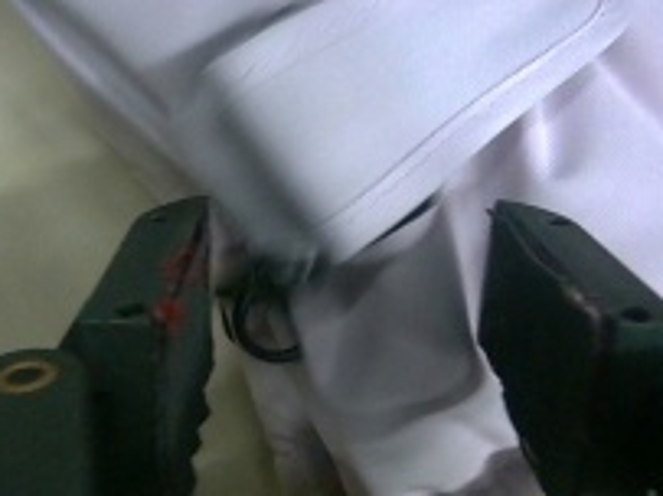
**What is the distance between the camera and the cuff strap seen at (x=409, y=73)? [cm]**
8.5 cm

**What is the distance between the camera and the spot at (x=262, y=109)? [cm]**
7.6 cm

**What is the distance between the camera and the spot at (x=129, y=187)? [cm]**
15.4 cm

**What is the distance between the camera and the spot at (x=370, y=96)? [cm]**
8.0 cm

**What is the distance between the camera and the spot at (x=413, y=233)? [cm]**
9.0 cm

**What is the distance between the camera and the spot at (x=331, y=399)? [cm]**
10.5 cm

